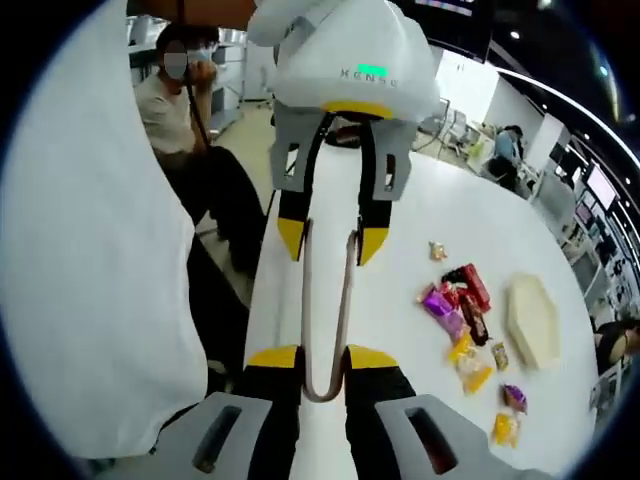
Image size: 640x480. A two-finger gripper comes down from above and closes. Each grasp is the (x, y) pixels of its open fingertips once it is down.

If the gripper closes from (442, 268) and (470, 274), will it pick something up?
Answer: No

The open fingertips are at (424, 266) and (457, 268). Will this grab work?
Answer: No

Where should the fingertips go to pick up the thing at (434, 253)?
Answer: [[419, 252], [452, 256]]

